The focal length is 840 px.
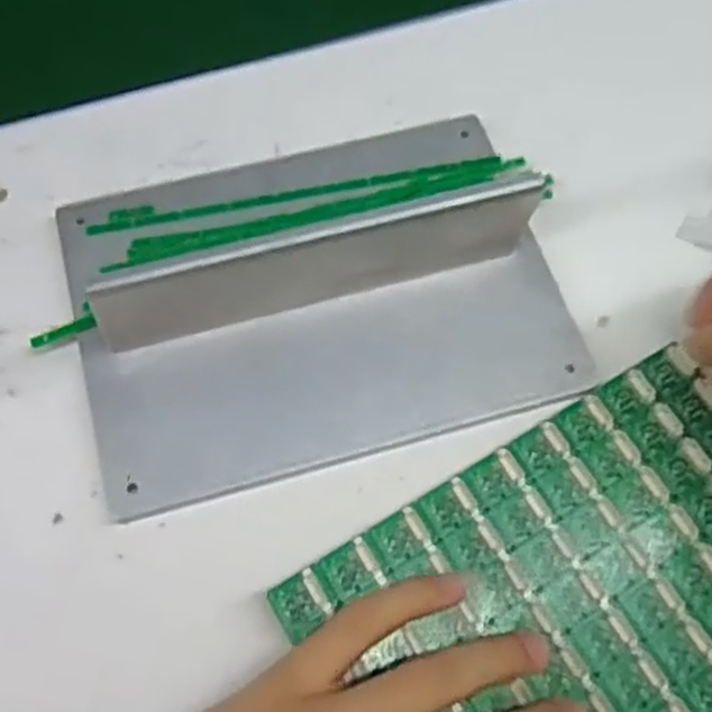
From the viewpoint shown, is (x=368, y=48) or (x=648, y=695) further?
(x=368, y=48)

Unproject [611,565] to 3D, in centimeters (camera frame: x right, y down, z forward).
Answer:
(9.1, 7.4, 32.0)

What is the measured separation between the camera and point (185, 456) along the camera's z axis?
0.33 metres

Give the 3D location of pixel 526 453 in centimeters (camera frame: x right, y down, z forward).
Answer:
(6.4, 3.6, 33.0)

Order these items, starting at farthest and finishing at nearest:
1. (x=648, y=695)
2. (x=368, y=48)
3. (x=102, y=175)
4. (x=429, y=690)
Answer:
(x=368, y=48)
(x=102, y=175)
(x=648, y=695)
(x=429, y=690)

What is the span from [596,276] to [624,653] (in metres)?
0.16

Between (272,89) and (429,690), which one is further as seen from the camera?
(272,89)

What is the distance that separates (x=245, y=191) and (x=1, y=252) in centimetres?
10.9

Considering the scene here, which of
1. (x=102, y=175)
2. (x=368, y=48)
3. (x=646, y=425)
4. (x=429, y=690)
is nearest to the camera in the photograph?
(x=429, y=690)

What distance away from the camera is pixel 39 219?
0.36 metres

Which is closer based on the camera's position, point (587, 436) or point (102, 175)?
point (587, 436)

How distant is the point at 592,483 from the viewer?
1.080ft

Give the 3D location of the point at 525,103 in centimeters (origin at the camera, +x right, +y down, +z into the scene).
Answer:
(8.5, -12.8, 42.3)

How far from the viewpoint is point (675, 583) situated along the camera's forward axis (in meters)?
0.32

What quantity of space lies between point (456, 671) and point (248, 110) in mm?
260

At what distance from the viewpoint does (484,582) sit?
1.023 feet

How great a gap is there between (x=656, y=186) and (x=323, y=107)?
6.43 inches

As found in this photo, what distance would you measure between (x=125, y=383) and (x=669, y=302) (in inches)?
9.22

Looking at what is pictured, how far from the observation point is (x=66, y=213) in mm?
355

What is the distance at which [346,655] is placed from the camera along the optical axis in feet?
0.90

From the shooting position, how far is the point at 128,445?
32.0 cm

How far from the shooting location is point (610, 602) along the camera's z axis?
1.035 feet
